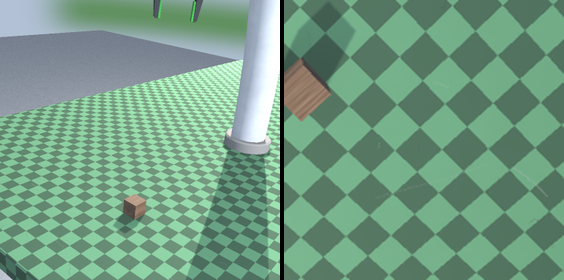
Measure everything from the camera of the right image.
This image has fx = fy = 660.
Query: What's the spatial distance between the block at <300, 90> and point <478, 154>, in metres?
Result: It comes to 0.12 metres.
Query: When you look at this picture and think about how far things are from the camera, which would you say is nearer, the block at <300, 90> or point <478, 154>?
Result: It looks like the block at <300, 90> is nearer.
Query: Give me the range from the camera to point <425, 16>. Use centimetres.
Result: The depth is 36 centimetres.
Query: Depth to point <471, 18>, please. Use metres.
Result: 0.37 metres, roughly.
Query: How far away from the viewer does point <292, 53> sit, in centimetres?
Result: Maybe 35 centimetres.
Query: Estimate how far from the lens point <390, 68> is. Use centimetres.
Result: 36 centimetres.
